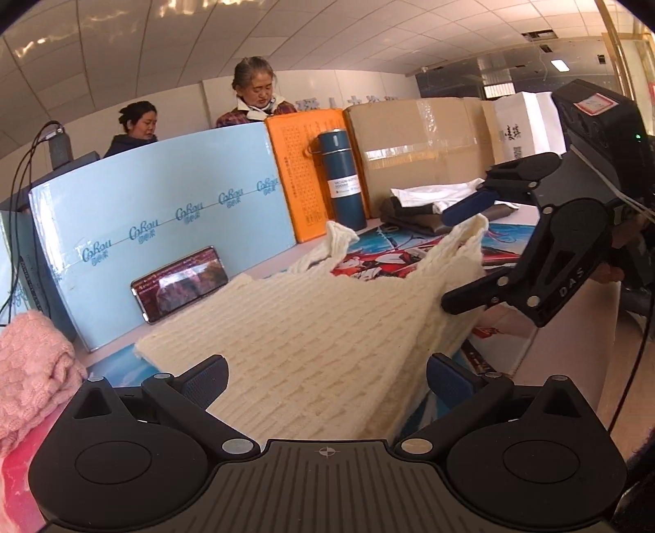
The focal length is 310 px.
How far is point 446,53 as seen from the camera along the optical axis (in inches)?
155.18

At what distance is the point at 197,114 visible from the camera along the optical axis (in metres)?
3.444

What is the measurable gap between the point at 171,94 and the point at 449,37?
4097 millimetres

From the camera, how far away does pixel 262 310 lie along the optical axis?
329 millimetres

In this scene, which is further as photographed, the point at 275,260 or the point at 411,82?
the point at 411,82

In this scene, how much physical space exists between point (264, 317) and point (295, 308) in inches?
1.34

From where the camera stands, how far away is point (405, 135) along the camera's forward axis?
2.201ft

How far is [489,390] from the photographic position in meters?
0.079

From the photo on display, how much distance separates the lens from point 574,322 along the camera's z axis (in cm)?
18.6

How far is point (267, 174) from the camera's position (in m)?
0.580

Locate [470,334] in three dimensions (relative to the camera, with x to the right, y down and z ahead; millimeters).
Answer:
(109, 40, 217)

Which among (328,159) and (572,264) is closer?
(572,264)

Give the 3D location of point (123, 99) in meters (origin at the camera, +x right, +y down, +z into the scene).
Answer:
(-2.653, -2.365, 2.761)

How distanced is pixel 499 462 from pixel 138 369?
0.357 metres

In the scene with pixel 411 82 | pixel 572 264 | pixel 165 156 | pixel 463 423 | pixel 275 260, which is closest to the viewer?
pixel 463 423

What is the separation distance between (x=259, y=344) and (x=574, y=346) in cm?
25.6

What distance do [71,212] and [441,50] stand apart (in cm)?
566.7

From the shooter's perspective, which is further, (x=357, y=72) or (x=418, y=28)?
(x=357, y=72)

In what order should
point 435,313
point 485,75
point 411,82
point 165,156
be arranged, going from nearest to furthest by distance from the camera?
point 435,313 → point 165,156 → point 485,75 → point 411,82

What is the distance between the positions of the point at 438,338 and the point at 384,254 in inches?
10.68

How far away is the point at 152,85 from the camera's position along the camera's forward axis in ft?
9.132

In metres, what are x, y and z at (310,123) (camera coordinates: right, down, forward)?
(-0.042, -0.356, 0.617)

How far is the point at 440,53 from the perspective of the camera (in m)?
3.915
